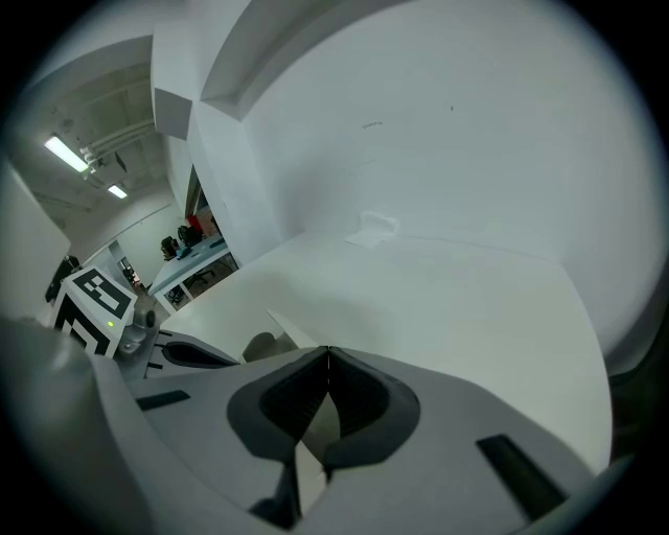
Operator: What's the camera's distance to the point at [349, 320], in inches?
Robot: Approximately 8.7 in.
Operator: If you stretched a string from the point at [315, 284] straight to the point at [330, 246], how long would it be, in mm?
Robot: Approximately 169 mm.
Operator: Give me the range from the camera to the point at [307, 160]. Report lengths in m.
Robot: Approximately 0.437 m.
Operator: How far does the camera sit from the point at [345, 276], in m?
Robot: Approximately 0.313 m.
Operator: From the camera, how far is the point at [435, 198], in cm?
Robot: Approximately 29.2 cm.
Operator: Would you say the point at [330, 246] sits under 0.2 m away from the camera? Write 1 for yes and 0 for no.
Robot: 0
